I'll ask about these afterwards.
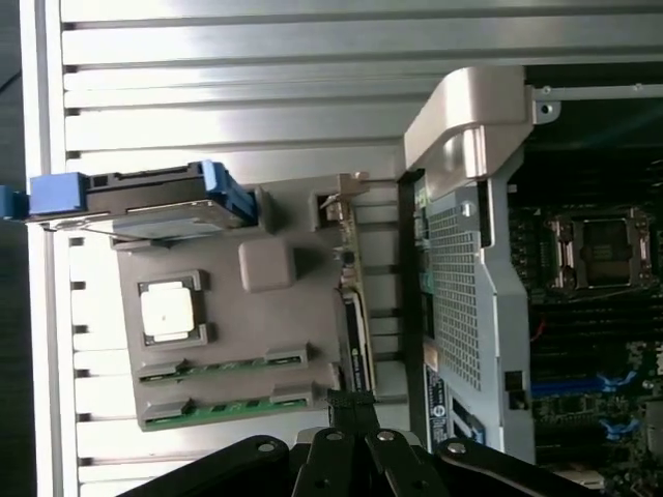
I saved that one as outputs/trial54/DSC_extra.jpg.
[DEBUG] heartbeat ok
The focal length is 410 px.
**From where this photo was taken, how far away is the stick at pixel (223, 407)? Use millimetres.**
Close to 350 millimetres.

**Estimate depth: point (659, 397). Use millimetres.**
Around 362 millimetres.

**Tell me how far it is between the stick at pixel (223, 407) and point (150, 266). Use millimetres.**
Straight line: 139 millimetres.

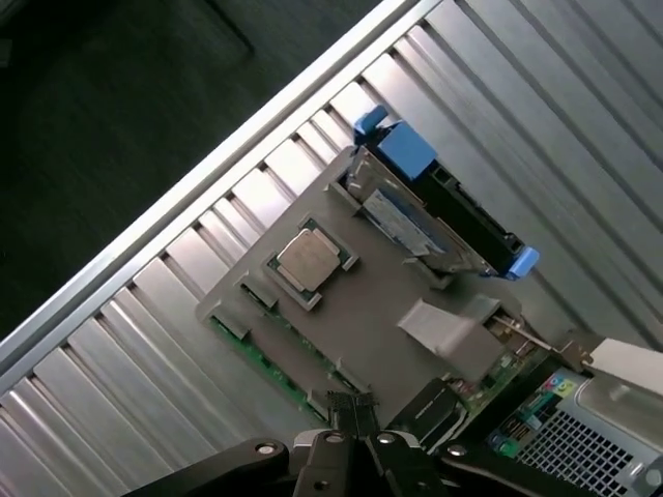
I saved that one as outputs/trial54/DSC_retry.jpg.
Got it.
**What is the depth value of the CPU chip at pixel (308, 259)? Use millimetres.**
I'd estimate 347 millimetres.

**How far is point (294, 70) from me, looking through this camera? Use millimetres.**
About 1231 millimetres from the camera.

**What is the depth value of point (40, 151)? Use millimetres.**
Point (40, 151) sits about 1203 millimetres away.

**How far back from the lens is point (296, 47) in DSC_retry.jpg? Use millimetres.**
About 1235 millimetres from the camera.

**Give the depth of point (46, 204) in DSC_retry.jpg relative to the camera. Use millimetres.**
1194 millimetres or so.

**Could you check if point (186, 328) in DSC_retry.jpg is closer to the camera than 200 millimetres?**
No

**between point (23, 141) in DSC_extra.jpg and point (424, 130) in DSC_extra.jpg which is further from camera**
Point (23, 141) in DSC_extra.jpg is farther.

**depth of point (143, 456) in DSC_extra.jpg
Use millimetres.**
Estimated at 365 millimetres.

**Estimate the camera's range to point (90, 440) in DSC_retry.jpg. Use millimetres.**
Approximately 360 millimetres.

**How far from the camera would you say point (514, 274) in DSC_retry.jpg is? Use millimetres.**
It's roughly 210 millimetres from the lens.

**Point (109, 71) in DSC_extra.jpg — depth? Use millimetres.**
374 millimetres.

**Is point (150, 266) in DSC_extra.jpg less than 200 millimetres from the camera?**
No

